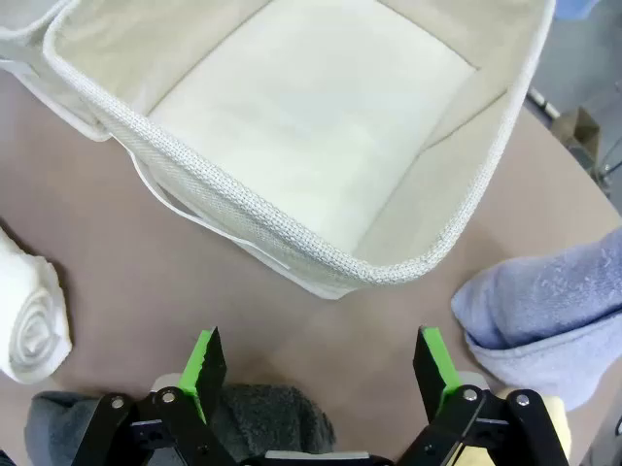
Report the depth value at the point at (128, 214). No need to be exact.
Looks like 24 cm.

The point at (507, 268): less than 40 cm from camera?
yes

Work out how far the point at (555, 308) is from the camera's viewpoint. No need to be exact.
The depth is 16 cm.

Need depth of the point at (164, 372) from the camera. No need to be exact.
It's roughly 23 cm from the lens.

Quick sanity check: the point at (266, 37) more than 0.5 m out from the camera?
no

